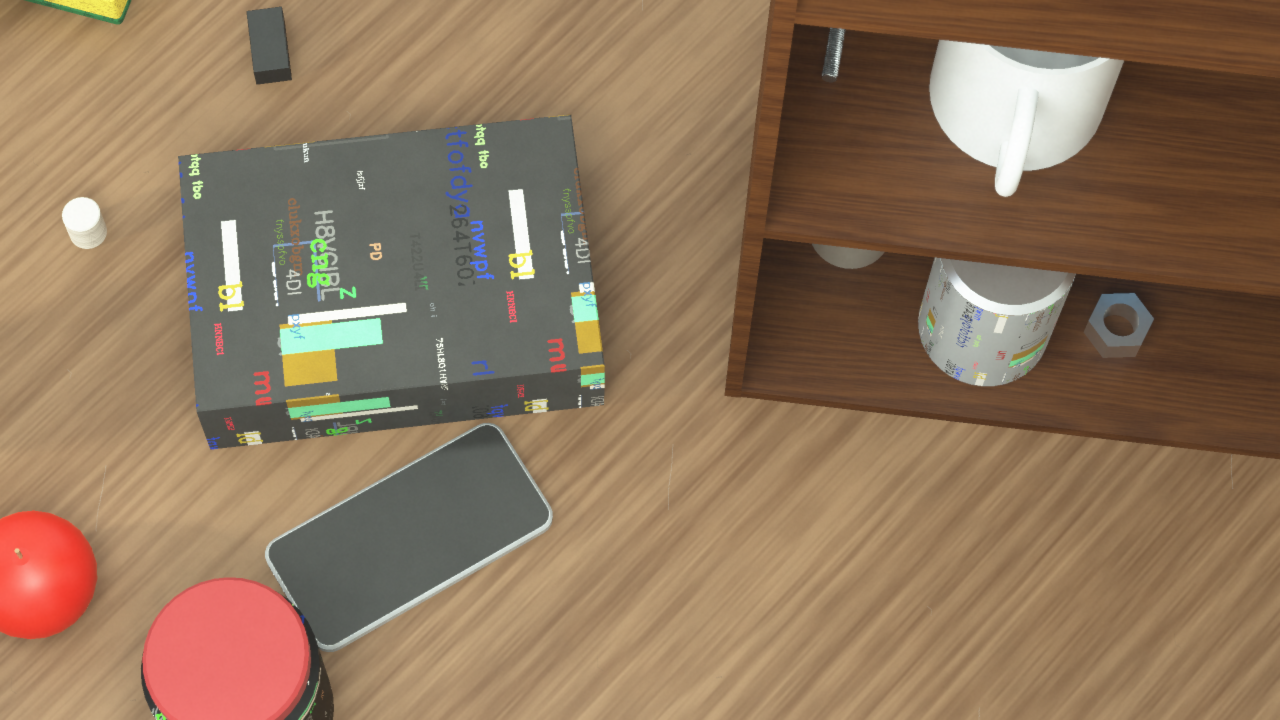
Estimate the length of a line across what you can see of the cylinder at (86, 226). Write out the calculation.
Real size ≈ 3.0 cm
Opposite edges: (75, 199), (94, 247)
Size in the image = √((94 - 75)² + (247 - 199)²) = 52 px
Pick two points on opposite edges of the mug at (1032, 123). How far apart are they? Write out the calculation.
Real size ≈ 7.9 cm
Opposite edges: (934, 113), (1095, 131)
Size in the image = √((1095 - 934)² + (131 - 113)²) = 162 px
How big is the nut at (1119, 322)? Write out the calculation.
Real size ≈ 4.1 cm
Opposite edges: (1102, 357), (1134, 293)
Size in the image = √((1134 - 1102)² + (357 - 293)²) = 72 px
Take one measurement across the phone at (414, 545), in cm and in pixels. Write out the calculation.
Real size ≈ 7.2 cm
Opposite edges: (378, 481), (440, 591)
Size in the image = √((440 - 378)² + (591 - 481)²) = 126 px
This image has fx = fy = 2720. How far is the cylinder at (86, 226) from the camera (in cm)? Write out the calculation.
Distance from the camera = focal length · real size / size in the image = 2720 · 3.0 / 52 = 156.9 cm
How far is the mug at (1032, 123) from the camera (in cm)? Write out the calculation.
Distance from the camera = focal length · real size / size in the image = 2720 · 7.9 / 162 = 132.6 cm
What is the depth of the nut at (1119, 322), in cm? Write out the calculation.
Distance from the camera = focal length · real size / size in the image = 2720 · 4.1 / 72 = 154.9 cm
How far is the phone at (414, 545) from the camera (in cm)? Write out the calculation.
Distance from the camera = focal length · real size / size in the image = 2720 · 7.2 / 126 = 155.4 cm
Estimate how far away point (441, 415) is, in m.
1.513
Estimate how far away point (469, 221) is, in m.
1.506
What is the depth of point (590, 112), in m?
1.600
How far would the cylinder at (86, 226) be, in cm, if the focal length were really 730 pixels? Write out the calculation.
Distance from the camera = focal length · real size / size in the image = 730 · 3.0 / 52 = 42.1 cm
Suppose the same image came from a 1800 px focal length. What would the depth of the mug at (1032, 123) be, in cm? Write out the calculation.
Distance from the camera = focal length · real size / size in the image = 1800 · 7.9 / 162 = 87.8 cm
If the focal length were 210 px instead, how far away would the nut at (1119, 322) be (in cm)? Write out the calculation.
Distance from the camera = focal length · real size / size in the image = 210 · 4.1 / 72 = 12.0 cm
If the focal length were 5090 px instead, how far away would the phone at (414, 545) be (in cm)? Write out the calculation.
Distance from the camera = focal length · real size / size in the image = 5090 · 7.2 / 126 = 290.9 cm
